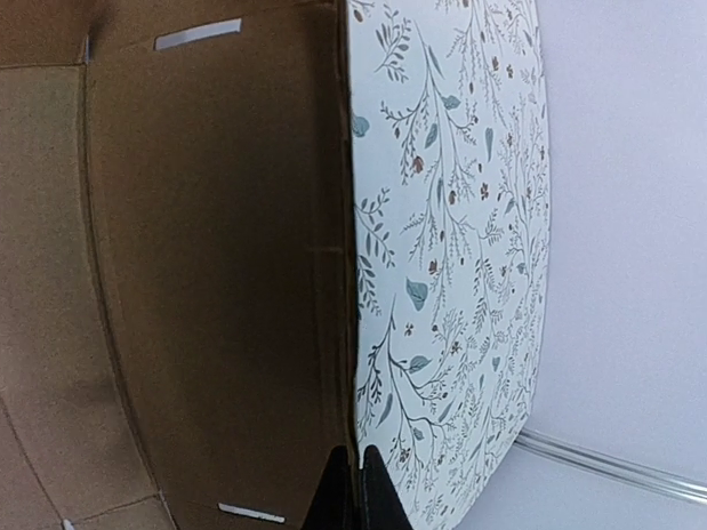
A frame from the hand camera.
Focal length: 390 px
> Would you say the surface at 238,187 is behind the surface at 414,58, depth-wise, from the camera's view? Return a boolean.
false
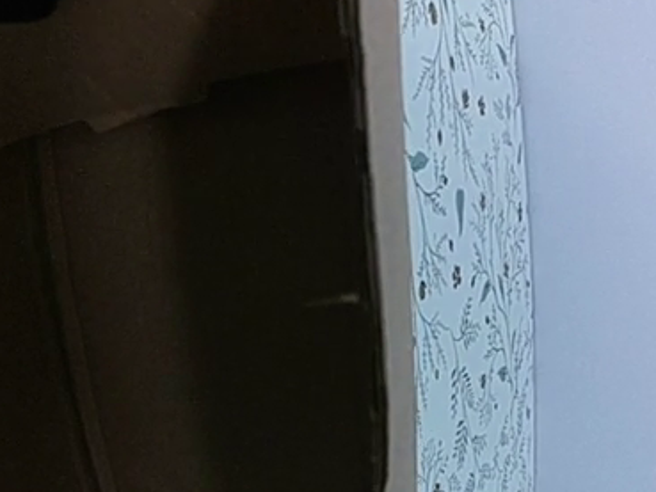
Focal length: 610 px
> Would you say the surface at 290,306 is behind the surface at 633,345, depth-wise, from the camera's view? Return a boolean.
false
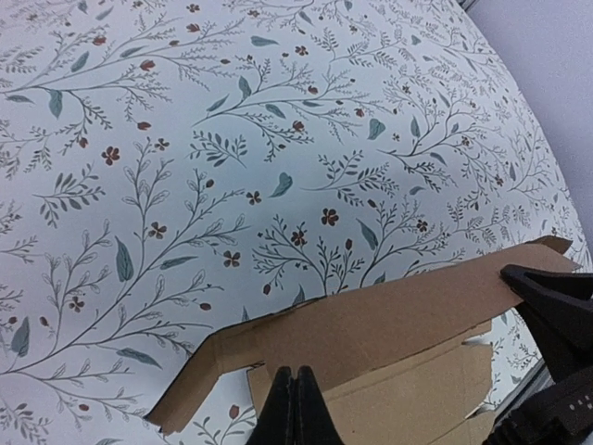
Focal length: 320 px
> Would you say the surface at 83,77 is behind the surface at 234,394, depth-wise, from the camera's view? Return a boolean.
true
